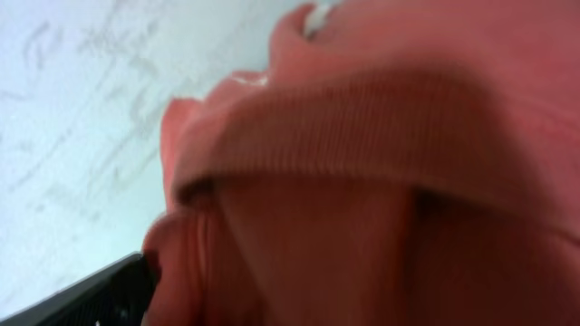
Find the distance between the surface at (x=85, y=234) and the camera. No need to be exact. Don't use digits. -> twenty-seven centimetres
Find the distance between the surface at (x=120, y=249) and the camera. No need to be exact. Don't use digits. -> thirty centimetres
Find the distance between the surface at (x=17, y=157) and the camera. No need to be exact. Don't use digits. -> twenty-one centimetres
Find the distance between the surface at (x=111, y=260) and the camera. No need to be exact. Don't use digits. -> thirty centimetres
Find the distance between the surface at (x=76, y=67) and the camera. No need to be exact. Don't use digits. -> nineteen centimetres
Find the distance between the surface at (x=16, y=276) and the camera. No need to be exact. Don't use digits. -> twenty-seven centimetres
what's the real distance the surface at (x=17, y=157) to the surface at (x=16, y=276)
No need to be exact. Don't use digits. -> fourteen centimetres
